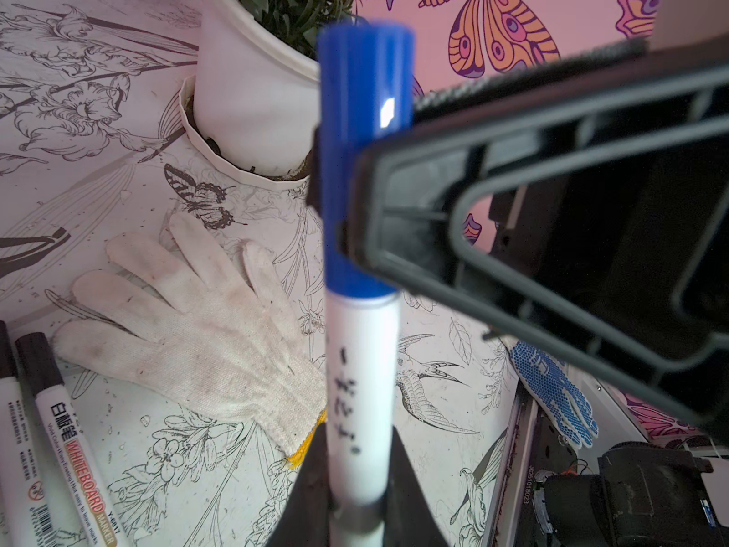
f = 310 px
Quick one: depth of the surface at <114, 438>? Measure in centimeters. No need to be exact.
19
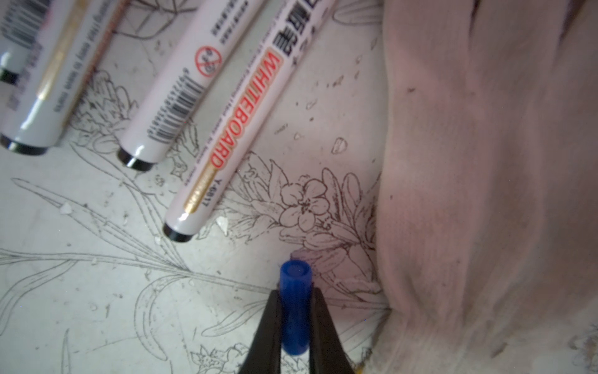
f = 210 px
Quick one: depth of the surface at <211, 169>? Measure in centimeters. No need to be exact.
7
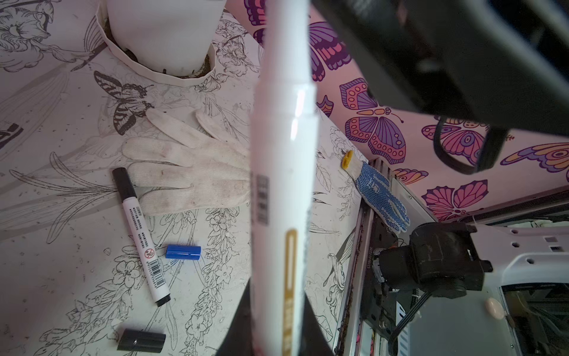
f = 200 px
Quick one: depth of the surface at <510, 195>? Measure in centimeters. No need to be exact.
49
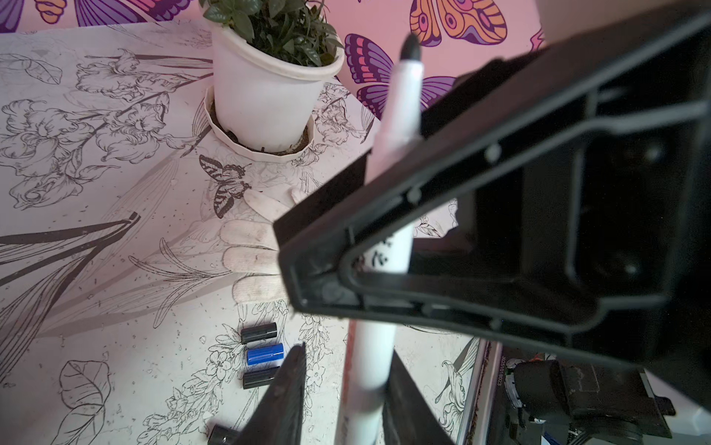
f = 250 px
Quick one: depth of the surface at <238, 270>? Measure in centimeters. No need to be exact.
27
